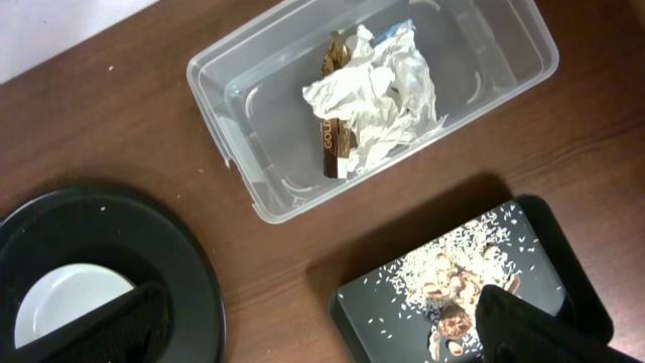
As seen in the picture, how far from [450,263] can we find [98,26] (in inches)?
21.62

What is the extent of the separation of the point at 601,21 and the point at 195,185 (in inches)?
21.26

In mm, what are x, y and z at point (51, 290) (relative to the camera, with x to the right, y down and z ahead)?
(-360, 148, 435)

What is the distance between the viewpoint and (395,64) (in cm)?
38.5

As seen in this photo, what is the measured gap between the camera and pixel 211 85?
13.95 inches

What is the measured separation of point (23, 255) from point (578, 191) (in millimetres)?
720

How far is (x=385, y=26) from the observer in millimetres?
409

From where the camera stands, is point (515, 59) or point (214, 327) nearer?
point (515, 59)

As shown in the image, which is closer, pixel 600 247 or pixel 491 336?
pixel 491 336

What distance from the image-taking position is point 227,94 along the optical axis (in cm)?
40.7

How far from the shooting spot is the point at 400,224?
404 millimetres

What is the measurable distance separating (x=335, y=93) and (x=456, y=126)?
0.139 metres

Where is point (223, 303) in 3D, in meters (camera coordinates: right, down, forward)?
(-0.123, 0.156, 0.415)

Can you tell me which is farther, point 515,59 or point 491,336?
point 515,59

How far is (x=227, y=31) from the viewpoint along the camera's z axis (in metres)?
0.428

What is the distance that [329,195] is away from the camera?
361mm

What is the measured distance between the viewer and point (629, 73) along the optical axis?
0.386 meters
